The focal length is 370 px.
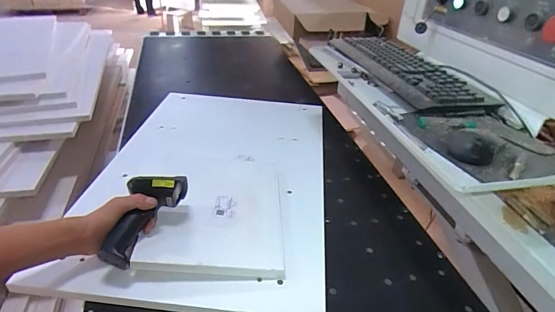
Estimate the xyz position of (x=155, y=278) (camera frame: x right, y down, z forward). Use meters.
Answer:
(-0.188, 0.189, 0.576)

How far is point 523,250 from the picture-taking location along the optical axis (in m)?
0.519

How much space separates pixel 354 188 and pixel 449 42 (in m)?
0.369

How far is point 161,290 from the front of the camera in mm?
558

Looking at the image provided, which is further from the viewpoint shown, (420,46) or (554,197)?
(420,46)

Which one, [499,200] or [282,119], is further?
[282,119]

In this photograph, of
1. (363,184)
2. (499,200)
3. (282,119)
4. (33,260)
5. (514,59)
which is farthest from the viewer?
(282,119)

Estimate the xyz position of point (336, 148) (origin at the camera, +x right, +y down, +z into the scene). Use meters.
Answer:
(0.154, -0.021, 0.972)

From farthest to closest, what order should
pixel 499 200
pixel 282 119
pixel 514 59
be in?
pixel 282 119, pixel 514 59, pixel 499 200

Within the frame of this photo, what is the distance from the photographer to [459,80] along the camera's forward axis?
0.715 meters

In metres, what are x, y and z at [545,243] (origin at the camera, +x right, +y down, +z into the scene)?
(0.370, 0.122, 0.517)

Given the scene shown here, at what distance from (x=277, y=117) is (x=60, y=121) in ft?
2.185

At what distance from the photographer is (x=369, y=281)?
2.000 feet

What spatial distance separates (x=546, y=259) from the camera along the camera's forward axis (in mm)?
503

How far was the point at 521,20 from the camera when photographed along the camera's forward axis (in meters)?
0.634

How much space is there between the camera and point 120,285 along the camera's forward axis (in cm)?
56.2

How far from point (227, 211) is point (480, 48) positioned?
580mm

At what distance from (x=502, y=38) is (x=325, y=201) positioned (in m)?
0.449

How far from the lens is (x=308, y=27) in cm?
129.9

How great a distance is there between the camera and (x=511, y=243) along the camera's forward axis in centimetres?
53.1

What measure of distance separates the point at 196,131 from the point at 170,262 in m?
0.497

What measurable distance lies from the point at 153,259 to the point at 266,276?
174 mm
